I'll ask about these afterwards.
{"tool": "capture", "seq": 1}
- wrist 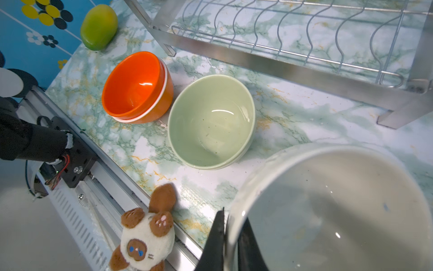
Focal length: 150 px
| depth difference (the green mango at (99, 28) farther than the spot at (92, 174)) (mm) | 87 |
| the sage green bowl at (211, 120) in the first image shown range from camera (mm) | 243 |
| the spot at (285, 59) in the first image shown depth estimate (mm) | 243 |
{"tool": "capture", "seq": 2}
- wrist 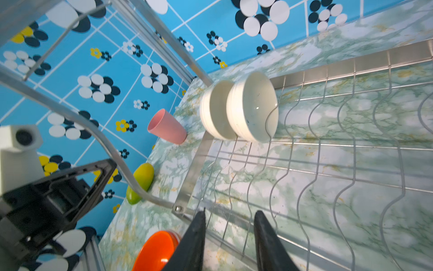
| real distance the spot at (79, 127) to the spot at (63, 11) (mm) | 352 |
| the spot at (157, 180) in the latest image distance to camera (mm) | 503 |
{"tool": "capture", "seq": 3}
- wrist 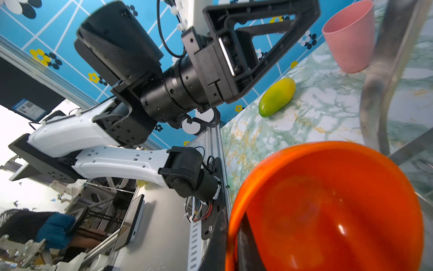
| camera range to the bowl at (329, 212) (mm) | 111 |
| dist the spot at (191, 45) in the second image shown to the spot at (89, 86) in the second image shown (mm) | 410 |
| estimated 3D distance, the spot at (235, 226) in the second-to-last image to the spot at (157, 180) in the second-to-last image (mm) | 325 |
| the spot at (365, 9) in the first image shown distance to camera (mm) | 217 |
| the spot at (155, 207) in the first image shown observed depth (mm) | 225 |
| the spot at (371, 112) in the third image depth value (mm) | 128 |
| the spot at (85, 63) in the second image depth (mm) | 565 |
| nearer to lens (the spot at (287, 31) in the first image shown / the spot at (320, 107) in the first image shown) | spot at (320, 107) in the first image shown |
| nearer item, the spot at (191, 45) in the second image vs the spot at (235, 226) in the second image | spot at (235, 226) in the second image |
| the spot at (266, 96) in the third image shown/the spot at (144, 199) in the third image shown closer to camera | spot at (266, 96) in the third image shown |
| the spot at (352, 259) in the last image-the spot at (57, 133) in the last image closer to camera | spot at (352, 259) in the last image |
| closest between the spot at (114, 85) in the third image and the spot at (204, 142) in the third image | spot at (114, 85) in the third image |
